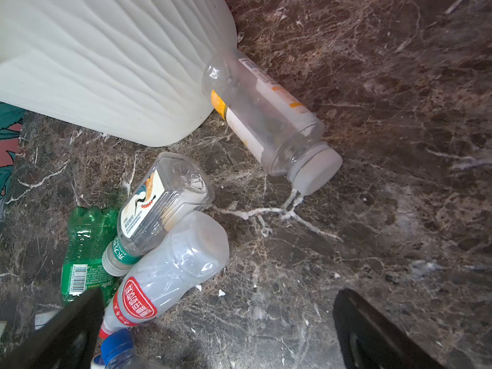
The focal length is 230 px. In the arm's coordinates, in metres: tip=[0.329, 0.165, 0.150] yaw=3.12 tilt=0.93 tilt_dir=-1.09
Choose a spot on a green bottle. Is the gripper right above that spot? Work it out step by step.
Green bottle: at (91, 223)
Spot straight below the gripper: (297, 273)
Gap right in the image ≈ -0.240 m
Gap up in the image ≈ 0.050 m
Image right, in the arm's axes = (cos(yaw), sin(yaw)) = (cos(3.12), sin(3.12)) = (-1.000, 0.022)
Image up, in the arm's axes = (-sin(yaw), cos(yaw)) = (-0.022, -1.000)
Move = gap right * image right + gap up * image up = -0.240 * (-1.000, 0.022) + 0.050 * (-0.022, -1.000) = (0.239, -0.055) m
New position = tip + move = (0.329, 0.165) + (0.239, -0.055) = (0.568, 0.110) m
Distance to move = sqrt(0.239^2 + (-0.055)^2) = 0.245 m
Lined up (within 0.02 m)? 0.245 >= 0.02, so no
